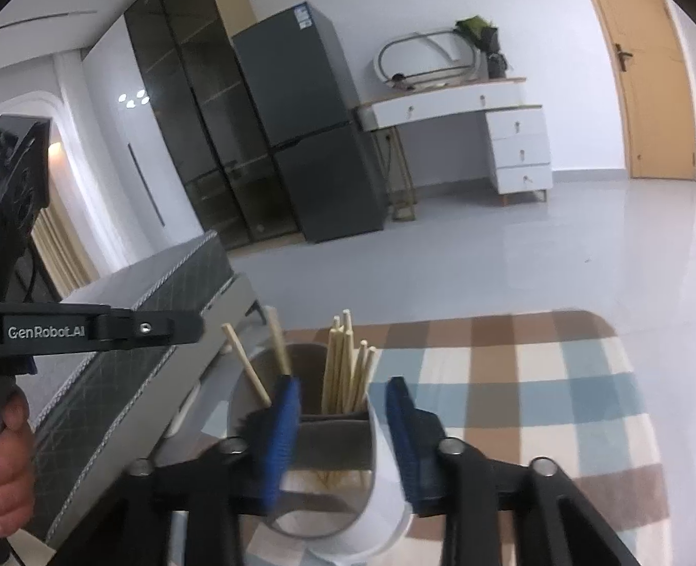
Of the point at 503,425 and the white cup seen at 385,527, is the latter farther from the camera? True or false?

False.

Of the point at 274,66 and the chopsticks seen at 345,367, is the latter farther from the camera? True or false?

False.

Of the point at 440,256 and the point at 177,131, is the latter farther from the camera? True or false?

True.

What is the depth value of the point at 325,101? Round it. Spell it out.

One hundred forty-one centimetres.

Find the distance between the point at 454,236 and the camera. Round it. Spell it out.

One hundred forty-six centimetres.

